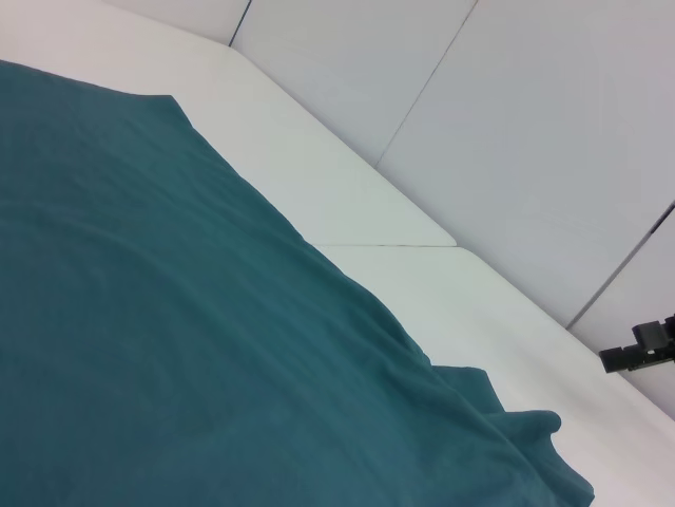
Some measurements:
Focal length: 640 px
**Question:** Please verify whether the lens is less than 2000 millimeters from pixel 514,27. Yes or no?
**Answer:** Yes.

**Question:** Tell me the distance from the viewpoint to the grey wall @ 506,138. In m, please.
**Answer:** 0.882

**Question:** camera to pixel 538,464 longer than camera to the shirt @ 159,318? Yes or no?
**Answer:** Yes.

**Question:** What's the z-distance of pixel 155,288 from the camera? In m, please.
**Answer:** 0.434

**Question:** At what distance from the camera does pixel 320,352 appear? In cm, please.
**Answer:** 47.6

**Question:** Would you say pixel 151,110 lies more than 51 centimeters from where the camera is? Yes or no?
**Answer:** Yes.

